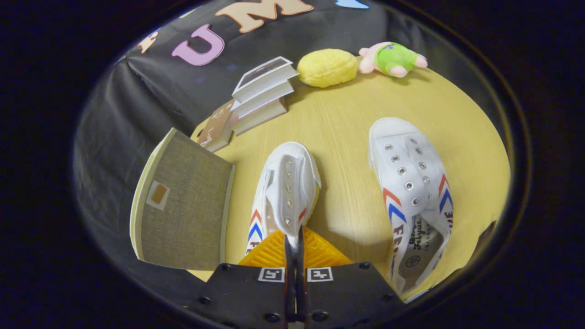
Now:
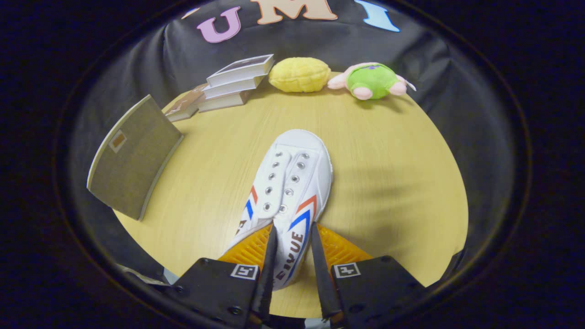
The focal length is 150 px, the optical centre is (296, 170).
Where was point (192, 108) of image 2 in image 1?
[227, 133]
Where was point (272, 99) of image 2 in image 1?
[315, 98]
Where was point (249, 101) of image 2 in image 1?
[290, 106]
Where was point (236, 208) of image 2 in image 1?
[361, 218]
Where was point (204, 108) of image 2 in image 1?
[242, 129]
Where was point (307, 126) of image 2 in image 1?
[375, 114]
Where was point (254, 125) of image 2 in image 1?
[319, 127]
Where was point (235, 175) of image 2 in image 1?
[339, 184]
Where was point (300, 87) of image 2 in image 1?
[339, 79]
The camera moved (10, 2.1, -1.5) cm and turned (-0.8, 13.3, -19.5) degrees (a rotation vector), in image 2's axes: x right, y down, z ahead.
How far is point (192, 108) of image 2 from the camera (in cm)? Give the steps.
In image 1: (227, 133)
Lens distortion: too large to triangulate
Depth by eye ≈ 36.4 cm
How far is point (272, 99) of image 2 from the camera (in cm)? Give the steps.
In image 1: (315, 98)
Lens distortion: too large to triangulate
Depth by eye ≈ 35.4 cm
